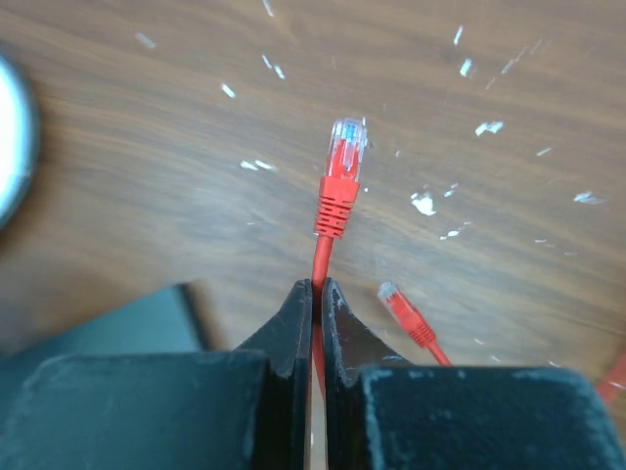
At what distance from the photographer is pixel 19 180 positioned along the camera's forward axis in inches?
11.30

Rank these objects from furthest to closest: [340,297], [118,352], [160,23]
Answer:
1. [160,23]
2. [118,352]
3. [340,297]

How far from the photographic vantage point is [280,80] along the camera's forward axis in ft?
0.984

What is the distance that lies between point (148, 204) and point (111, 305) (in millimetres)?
83

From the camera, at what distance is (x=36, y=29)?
317mm

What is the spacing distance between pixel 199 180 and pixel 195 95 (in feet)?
0.227

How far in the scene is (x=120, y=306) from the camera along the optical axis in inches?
10.51

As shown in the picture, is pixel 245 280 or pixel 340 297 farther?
pixel 245 280

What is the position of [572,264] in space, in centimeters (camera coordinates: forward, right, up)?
(27.4, 18.1, -1.7)

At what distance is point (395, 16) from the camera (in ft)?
0.979

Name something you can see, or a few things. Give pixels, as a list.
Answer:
- red cable (322, 257)

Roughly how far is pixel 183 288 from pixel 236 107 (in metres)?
0.146

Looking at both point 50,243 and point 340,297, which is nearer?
point 340,297

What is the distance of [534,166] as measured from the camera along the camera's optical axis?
0.925 feet

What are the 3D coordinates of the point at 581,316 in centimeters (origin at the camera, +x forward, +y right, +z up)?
(27.1, 18.6, -5.4)

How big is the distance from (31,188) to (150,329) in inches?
6.28

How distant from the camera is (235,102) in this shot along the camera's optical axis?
0.987 feet

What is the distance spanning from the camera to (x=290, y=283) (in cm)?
28.6
